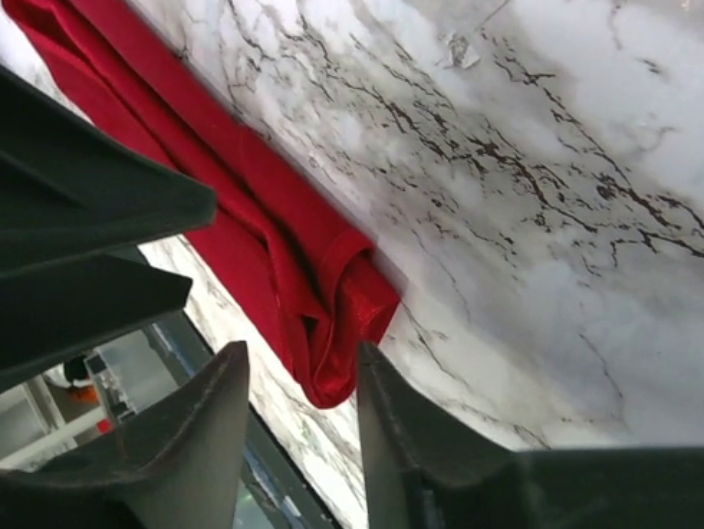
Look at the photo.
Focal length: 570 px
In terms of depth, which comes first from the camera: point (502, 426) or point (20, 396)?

Point (502, 426) is closest.

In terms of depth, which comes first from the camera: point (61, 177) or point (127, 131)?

Point (61, 177) is closest.

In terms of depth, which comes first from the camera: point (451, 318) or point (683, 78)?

Point (683, 78) is closest.

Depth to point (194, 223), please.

Approximately 15.5 cm.

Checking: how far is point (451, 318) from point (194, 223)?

Around 7.6 cm, point to point.

